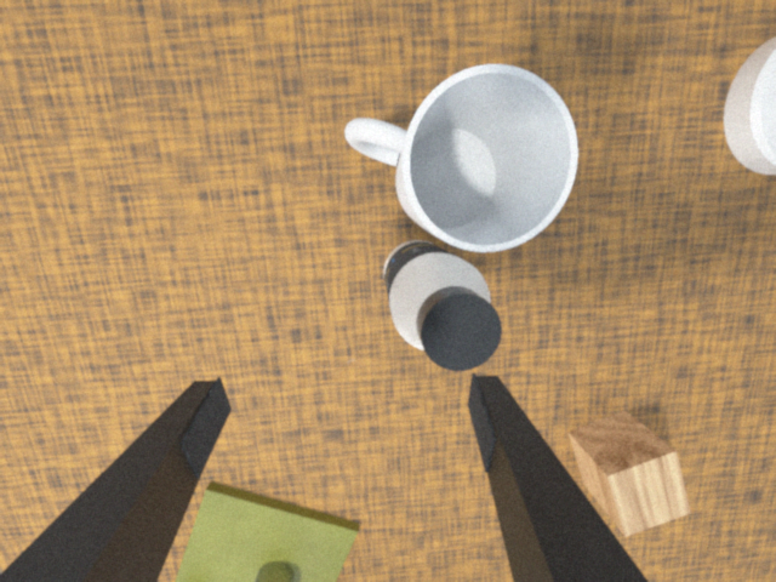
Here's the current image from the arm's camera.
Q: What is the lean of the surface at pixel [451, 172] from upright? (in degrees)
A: 90
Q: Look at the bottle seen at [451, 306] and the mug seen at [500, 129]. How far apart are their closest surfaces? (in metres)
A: 0.005
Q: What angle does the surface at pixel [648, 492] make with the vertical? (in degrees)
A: 90
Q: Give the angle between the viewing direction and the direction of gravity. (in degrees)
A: 13
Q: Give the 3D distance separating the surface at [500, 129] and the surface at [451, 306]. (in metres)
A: 0.129
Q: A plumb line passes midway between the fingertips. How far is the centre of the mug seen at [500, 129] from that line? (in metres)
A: 0.091
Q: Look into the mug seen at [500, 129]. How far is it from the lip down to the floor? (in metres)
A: 0.084
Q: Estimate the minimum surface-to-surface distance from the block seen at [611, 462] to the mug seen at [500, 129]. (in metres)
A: 0.186
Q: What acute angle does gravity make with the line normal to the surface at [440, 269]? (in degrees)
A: 67
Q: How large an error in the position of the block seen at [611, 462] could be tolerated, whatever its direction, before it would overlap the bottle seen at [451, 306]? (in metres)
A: 0.159
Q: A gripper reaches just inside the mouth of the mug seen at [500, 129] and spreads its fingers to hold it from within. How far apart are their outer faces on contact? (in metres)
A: 0.071
